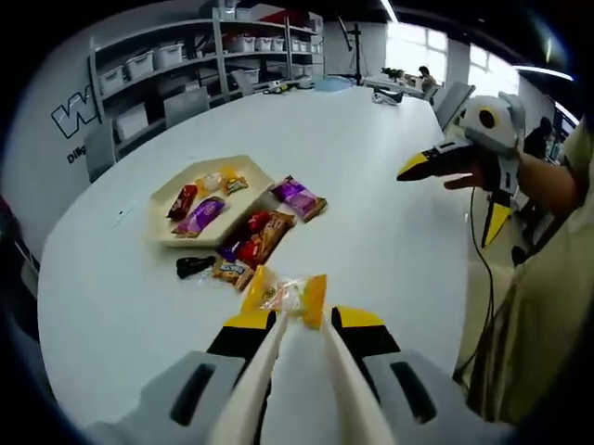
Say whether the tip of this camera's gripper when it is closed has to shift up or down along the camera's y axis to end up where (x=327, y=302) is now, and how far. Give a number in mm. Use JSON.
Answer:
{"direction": "down", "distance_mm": 27}

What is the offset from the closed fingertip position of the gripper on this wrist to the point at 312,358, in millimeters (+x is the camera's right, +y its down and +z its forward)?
(12, 66, 14)

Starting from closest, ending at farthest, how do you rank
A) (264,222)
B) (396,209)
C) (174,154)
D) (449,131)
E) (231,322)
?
(231,322)
(264,222)
(396,209)
(174,154)
(449,131)

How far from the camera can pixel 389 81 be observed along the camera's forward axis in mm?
2475

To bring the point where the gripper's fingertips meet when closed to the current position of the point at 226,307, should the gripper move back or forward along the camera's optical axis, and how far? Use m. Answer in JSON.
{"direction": "forward", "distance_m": 0.050}

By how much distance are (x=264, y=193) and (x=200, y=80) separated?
2.859 meters

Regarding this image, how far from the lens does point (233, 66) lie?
2217 millimetres

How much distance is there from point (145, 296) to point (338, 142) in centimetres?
47.3

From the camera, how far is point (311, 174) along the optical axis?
33.0 centimetres

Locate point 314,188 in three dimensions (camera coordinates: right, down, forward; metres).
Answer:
(0.020, -0.052, 0.301)

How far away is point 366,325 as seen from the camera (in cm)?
7.9

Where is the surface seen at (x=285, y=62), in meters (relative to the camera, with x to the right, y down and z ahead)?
(-0.308, -3.128, 2.882)

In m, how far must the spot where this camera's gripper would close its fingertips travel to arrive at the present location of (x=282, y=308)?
0.047

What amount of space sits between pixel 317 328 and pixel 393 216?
180mm

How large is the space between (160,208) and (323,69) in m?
5.009

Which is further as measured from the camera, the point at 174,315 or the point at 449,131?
the point at 449,131

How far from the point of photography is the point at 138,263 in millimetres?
209

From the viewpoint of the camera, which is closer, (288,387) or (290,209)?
(288,387)

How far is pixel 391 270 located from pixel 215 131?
652 millimetres

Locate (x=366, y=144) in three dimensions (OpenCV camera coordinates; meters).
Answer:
(0.154, -0.185, 0.421)

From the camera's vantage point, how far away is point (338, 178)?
0.319 meters

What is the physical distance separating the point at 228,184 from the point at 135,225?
20.2cm

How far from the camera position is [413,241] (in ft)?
0.717

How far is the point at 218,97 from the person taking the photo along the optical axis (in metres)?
1.898

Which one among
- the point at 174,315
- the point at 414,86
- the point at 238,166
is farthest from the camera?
the point at 414,86

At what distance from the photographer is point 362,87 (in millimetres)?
1342

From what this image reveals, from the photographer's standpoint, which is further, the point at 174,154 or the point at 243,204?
the point at 174,154
